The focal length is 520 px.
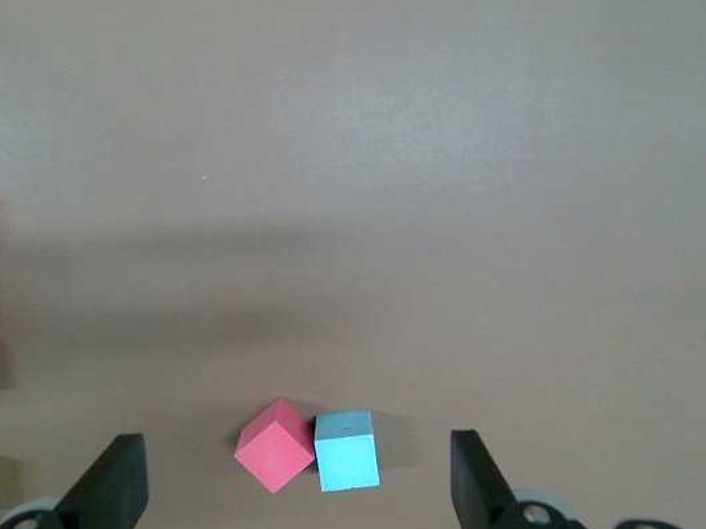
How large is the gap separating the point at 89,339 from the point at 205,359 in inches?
5.14

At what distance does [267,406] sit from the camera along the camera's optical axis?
585 mm

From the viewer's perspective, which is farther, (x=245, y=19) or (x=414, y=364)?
(x=414, y=364)

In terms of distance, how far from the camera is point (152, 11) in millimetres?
505

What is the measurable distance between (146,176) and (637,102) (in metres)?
0.52

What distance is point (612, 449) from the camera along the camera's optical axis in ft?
2.01

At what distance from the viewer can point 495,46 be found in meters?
0.53

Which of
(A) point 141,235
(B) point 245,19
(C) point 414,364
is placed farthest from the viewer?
(C) point 414,364

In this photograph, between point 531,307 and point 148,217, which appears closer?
point 148,217

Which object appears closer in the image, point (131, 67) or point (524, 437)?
point (131, 67)

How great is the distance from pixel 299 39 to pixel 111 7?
0.628 feet

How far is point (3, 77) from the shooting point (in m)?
0.51

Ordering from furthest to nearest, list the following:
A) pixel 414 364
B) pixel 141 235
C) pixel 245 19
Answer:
pixel 414 364 → pixel 141 235 → pixel 245 19

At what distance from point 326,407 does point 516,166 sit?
33.6 cm

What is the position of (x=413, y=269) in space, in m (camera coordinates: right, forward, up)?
(0.065, 0.564, -0.006)

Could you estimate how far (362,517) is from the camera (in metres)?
0.62

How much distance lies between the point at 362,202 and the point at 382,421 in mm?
249

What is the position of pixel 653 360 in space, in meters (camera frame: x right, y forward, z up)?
(0.338, 0.595, -0.109)

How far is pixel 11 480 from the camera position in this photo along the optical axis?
58.9 cm

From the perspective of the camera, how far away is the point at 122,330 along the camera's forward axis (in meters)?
0.56

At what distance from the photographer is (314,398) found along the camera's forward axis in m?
0.59

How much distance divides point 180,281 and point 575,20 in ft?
1.62

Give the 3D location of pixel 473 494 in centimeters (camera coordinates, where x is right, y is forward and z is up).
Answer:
(2.9, 12.8, -5.6)
